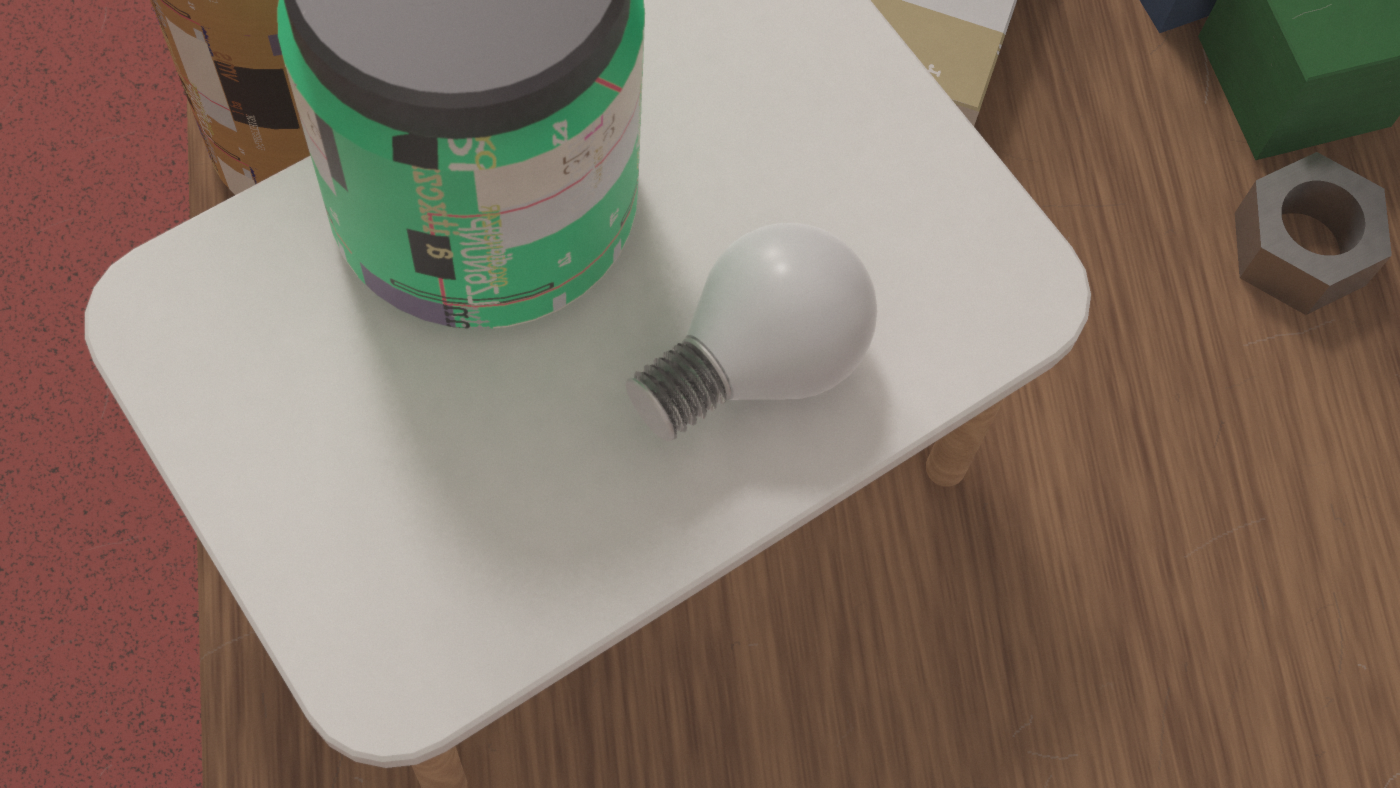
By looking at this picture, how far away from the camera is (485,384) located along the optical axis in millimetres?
426

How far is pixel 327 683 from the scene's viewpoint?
39.7 centimetres

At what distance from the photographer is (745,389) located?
404 mm

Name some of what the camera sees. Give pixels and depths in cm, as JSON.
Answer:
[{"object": "nut", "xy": [1331, 206], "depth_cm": 56.5}]

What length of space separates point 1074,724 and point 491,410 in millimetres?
192

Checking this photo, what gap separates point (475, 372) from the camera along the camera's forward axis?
0.43 m

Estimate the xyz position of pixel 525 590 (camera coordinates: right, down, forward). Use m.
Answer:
(-0.038, 0.043, 0.407)

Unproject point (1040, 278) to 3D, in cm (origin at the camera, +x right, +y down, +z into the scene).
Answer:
(8.0, -2.7, 44.3)

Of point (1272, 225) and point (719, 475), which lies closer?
point (719, 475)

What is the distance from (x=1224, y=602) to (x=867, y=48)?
18.8 cm

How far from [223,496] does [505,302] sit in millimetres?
75

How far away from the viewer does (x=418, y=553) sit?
0.41 m

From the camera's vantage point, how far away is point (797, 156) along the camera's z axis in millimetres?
453

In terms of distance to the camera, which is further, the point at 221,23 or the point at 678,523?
the point at 221,23

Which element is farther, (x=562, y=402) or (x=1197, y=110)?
(x=1197, y=110)

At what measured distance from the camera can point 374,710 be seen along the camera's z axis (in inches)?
15.58

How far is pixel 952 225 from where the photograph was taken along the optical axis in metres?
0.45

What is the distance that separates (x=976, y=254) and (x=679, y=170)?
0.07 m
